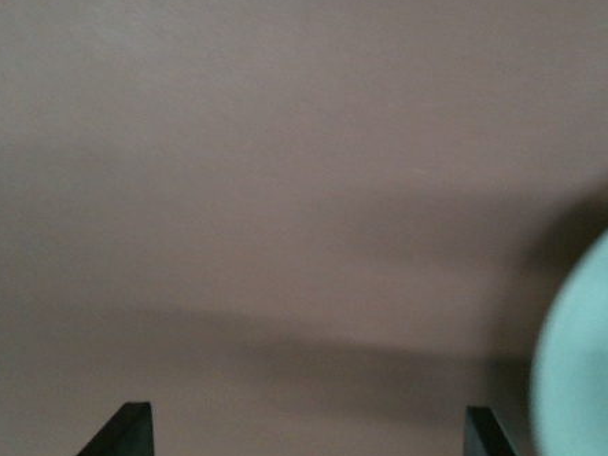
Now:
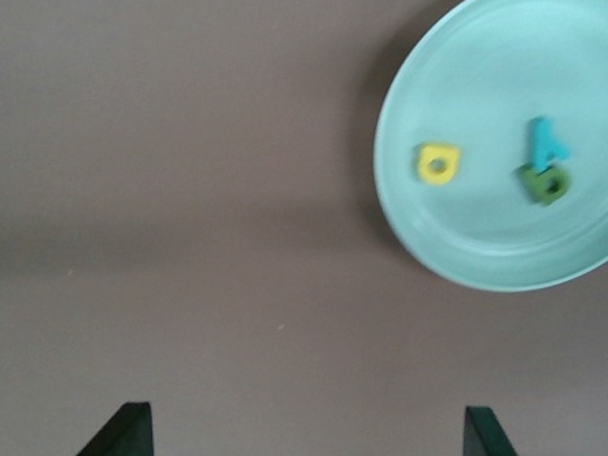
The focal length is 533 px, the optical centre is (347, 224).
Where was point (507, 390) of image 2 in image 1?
out of view
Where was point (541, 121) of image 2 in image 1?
out of view
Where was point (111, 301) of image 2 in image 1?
out of view
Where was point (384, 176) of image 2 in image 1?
[544, 387]
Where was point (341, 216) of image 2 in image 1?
[463, 423]
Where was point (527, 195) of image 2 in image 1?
out of view
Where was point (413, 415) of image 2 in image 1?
out of view
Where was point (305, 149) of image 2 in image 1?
[433, 324]
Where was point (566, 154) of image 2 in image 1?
out of view
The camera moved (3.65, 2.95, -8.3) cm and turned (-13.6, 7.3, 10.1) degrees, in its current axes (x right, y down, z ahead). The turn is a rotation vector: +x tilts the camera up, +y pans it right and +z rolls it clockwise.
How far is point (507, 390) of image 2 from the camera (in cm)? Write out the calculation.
In image 1: out of view, so can't triangulate
Depth ≈ 43.0 cm
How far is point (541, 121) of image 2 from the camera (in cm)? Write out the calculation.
In image 1: out of view, so can't triangulate
Depth ≈ 32.8 cm
